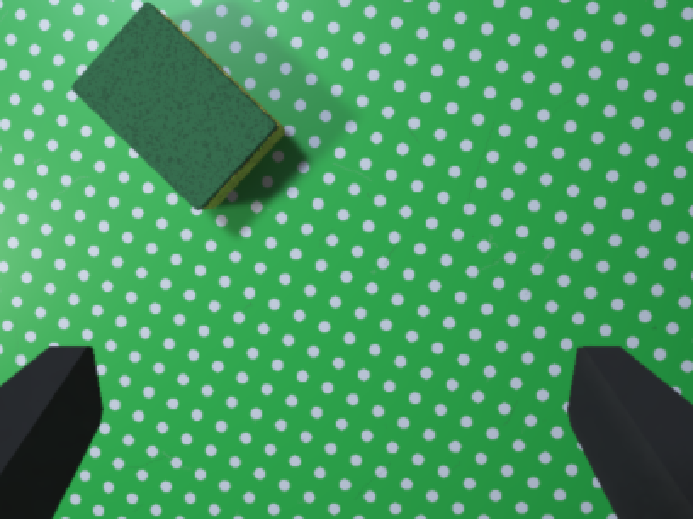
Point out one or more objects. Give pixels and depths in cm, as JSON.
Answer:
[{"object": "sponge", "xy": [177, 109], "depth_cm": 36.2}]

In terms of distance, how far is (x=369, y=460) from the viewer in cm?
41.6

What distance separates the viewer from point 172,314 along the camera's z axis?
1.357 ft

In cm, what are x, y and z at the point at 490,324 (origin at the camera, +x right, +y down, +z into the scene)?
(9.0, 4.0, 40.0)

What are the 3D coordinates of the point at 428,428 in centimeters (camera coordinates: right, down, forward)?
(5.2, 10.7, 41.1)

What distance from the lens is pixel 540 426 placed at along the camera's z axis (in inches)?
15.98

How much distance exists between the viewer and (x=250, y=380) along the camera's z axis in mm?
415

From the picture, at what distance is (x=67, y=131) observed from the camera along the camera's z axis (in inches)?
15.91

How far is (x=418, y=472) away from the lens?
0.41 meters

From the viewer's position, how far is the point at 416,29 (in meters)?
0.38

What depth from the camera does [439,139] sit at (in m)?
0.39

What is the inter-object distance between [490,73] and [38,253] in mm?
319
